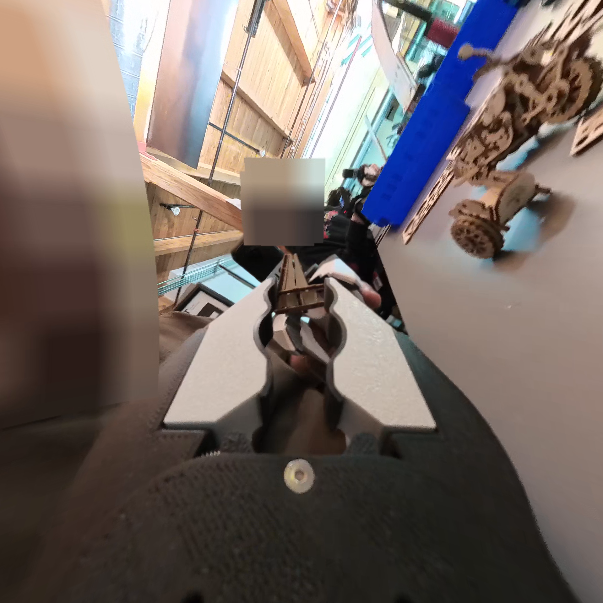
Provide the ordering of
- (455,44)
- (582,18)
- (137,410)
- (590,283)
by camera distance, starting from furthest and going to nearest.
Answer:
1. (455,44)
2. (582,18)
3. (590,283)
4. (137,410)

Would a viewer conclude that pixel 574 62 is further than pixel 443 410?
Yes

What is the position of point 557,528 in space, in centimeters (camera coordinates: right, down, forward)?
(7.4, 6.6, 7.3)

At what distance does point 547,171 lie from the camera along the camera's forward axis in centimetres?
16.6

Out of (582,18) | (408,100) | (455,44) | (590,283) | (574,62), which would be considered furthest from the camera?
(408,100)

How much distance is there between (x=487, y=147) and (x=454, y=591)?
0.290 metres

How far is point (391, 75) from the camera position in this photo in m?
1.182

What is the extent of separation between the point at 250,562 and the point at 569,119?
27.2 centimetres

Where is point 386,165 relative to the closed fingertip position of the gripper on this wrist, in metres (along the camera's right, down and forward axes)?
(0.195, -0.297, 0.425)

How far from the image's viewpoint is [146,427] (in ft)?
0.204

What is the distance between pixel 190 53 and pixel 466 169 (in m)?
2.970

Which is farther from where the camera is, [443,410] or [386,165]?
[386,165]

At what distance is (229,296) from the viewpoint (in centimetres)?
463.8

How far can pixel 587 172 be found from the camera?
13.3cm

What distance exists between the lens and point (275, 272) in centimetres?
30.0

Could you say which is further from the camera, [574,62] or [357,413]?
[574,62]

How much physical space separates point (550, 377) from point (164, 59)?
309.6 cm

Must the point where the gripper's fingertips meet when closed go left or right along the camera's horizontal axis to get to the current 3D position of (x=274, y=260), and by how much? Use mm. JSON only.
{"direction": "left", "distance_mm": 32}

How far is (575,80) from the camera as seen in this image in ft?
0.510

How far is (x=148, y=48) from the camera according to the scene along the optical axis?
6.118ft

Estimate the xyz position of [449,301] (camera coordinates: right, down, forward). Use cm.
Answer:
(11.7, 0.0, 20.1)

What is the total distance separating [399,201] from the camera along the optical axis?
603mm

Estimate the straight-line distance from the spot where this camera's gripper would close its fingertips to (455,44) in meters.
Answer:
0.936

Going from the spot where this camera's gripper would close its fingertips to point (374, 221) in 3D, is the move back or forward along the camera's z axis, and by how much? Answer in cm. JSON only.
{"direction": "forward", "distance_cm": 52.7}

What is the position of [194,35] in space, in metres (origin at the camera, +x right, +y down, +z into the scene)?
(-0.901, -2.238, 2.124)

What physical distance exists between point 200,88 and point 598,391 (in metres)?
3.153

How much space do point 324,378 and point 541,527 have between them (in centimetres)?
21.9
